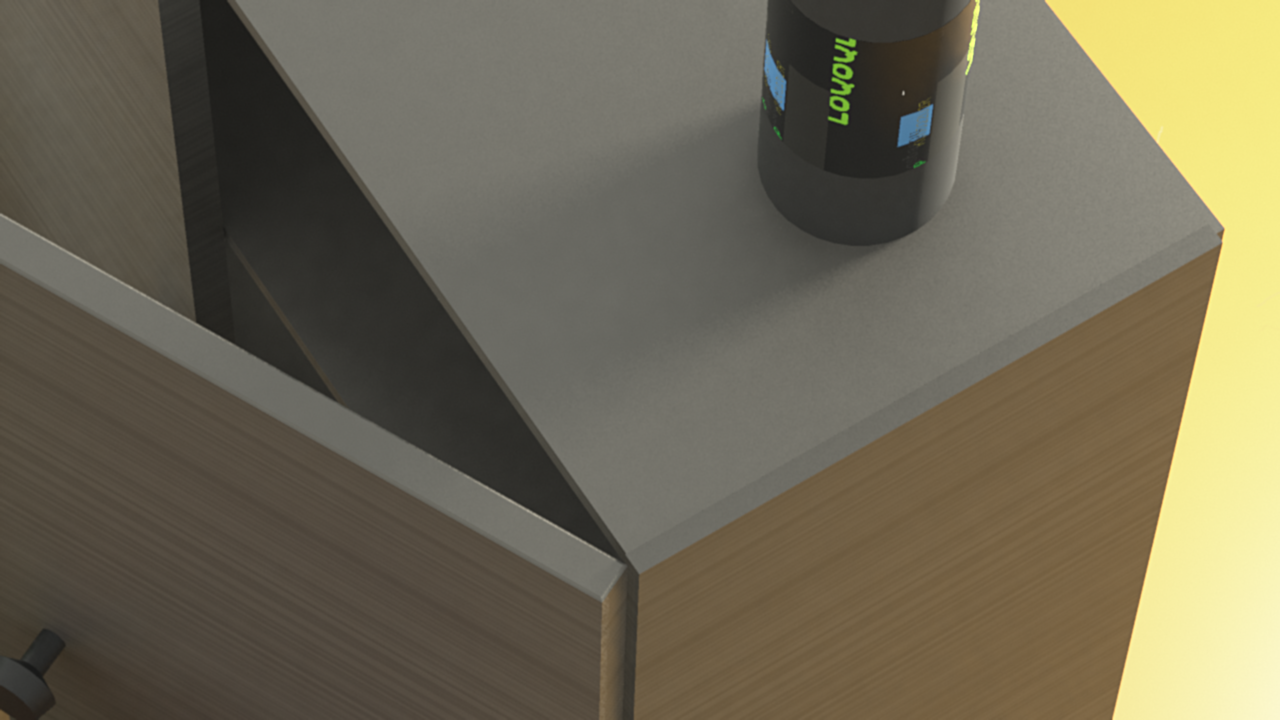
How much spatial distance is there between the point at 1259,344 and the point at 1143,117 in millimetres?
116

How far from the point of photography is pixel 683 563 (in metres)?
1.53

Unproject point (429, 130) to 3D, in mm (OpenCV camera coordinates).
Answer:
(-63, -69, 1589)

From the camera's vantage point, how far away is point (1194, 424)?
2.15 meters

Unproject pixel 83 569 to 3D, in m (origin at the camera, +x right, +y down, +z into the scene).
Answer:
(-0.182, 0.069, 1.734)

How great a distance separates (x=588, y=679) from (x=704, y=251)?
0.13 meters

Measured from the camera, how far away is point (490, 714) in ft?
5.36

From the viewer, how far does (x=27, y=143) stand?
1920 millimetres

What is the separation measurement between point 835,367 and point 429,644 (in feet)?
0.53

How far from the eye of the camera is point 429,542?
61.12 inches

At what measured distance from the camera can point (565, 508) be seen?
1727 millimetres

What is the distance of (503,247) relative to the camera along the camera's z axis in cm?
157.0

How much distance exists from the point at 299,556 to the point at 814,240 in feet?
0.62

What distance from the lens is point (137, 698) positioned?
5.921ft

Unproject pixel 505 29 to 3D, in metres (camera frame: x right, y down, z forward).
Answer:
(-0.041, -0.100, 1.606)

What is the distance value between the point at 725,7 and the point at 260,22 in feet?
0.46

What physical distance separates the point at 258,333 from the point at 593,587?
0.46 meters

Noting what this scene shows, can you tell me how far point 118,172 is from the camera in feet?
5.92
